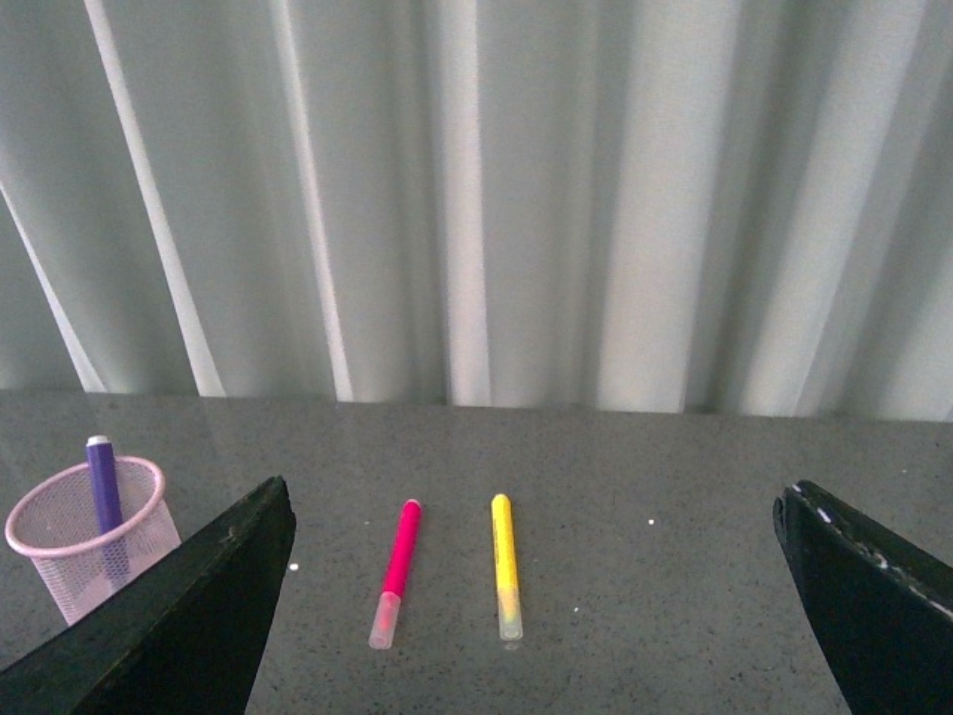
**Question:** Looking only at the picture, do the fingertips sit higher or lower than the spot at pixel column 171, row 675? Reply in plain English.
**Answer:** In the picture, the fingertips appear higher than the spot at pixel column 171, row 675.

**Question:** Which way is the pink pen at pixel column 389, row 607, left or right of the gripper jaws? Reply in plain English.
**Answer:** The pink pen at pixel column 389, row 607 is positioned to the gripper's left.

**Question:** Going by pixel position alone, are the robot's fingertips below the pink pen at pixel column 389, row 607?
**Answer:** Nope.

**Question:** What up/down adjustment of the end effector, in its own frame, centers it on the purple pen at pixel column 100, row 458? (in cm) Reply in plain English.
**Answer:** The up/down move of the end effector in its own frame that lines it up with the purple pen at pixel column 100, row 458 is 16.1 centimetres down.

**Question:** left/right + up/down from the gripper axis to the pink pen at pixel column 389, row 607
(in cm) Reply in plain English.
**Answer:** The sideways and vertical offset from the gripper's axis to the pink pen at pixel column 389, row 607 is 7.0 centimetres left and 28.5 centimetres down.

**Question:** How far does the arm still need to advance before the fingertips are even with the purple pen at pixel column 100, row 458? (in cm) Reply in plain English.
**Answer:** The approach depth from the fingertips to the purple pen at pixel column 100, row 458 is about 20.8 centimetres.

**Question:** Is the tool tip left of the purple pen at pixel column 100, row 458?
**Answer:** Nope.

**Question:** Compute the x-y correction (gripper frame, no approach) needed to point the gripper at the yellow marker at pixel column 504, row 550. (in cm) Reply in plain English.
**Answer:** Aligning the claw with the yellow marker at pixel column 504, row 550 in the gripper's own frame takes 1.2 centimetres right and 28.4 centimetres down.

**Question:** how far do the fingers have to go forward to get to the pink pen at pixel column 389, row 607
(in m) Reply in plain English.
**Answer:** In the gripper's forward direction, the gap from the tips to the pink pen at pixel column 389, row 607 measures 0.198 metres.

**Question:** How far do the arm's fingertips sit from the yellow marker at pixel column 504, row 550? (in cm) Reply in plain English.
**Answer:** The straight-line distance between the gripper tips and the yellow marker at pixel column 504, row 550 is 37.8 centimetres.

